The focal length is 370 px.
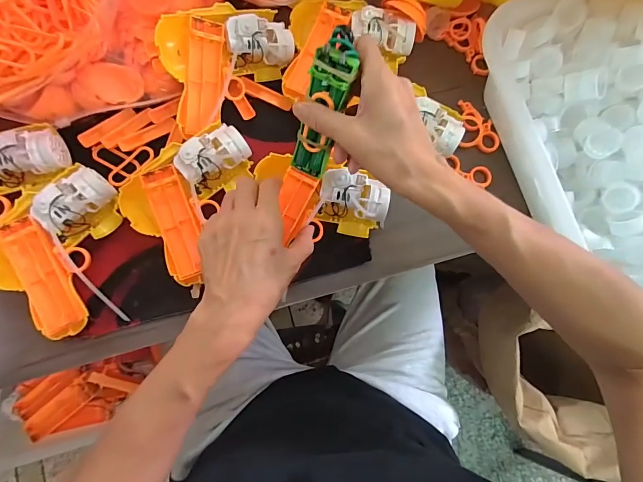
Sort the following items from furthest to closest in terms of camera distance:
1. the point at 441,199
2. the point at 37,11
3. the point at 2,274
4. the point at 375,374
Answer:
the point at 375,374 > the point at 2,274 > the point at 37,11 > the point at 441,199

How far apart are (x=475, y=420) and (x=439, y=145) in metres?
0.95

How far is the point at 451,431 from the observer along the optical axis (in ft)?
1.54

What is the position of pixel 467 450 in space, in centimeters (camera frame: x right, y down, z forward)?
(40.4, 57.9, 103.6)

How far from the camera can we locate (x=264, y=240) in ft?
0.99

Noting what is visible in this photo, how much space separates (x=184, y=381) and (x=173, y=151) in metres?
0.22

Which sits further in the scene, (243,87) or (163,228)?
(243,87)

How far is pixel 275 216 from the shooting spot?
1.028 ft

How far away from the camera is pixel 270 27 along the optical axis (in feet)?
1.30

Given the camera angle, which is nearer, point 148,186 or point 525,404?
point 148,186

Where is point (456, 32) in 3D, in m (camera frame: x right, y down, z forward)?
(0.161, -0.248, 0.445)

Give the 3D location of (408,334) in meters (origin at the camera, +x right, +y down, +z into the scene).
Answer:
(0.121, 0.129, 0.520)

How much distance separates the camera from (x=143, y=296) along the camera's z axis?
1.236 feet

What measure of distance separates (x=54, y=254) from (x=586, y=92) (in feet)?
1.73

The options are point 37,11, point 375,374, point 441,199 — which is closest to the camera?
point 441,199

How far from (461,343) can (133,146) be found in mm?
559

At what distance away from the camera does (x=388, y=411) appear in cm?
41.6

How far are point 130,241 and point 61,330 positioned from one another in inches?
4.04

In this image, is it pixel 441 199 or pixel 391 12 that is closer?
pixel 441 199

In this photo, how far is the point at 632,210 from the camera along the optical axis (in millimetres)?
357

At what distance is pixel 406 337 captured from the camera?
1.703 ft

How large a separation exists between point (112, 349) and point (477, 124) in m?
0.46

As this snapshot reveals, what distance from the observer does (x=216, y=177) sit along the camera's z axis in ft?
1.25
